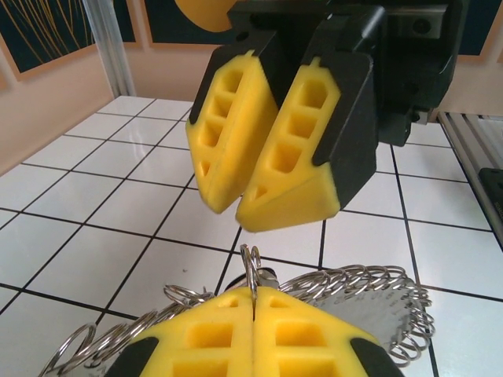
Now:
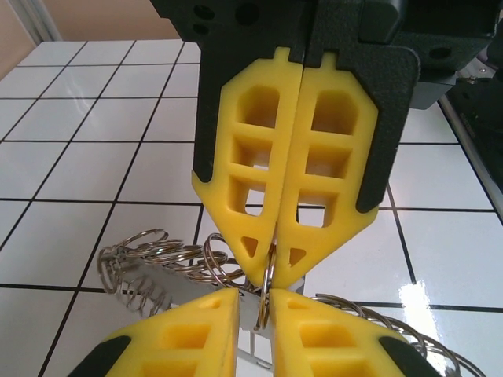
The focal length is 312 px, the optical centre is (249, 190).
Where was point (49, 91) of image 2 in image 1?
[117, 135]
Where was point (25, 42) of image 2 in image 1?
[107, 94]
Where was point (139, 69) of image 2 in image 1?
hidden
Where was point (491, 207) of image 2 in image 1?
out of view
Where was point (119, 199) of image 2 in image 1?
[157, 235]
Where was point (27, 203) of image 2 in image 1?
[78, 226]
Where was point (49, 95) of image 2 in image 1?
[117, 138]
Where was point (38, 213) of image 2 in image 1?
[85, 236]
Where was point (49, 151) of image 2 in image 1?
[105, 185]
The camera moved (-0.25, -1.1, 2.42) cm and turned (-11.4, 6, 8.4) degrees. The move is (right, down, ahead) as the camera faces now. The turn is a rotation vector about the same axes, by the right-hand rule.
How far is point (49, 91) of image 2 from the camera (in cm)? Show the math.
In image 1: (117, 135)
Lens distortion: small
Corrected for the turn = (117, 135) rotated by (11.4, -6, -8.4) degrees = (56, 88)
Disparity in x = 56 - 49 = 7 px, too small to triangulate
Estimated depth ≈ 50.2 cm
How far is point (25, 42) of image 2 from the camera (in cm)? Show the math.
In image 1: (107, 94)
Lens distortion: small
Corrected for the turn = (107, 94) rotated by (11.4, -6, -8.4) degrees = (32, 41)
Disparity in x = 32 - 25 = 7 px, too small to triangulate
Estimated depth ≈ 62.9 cm
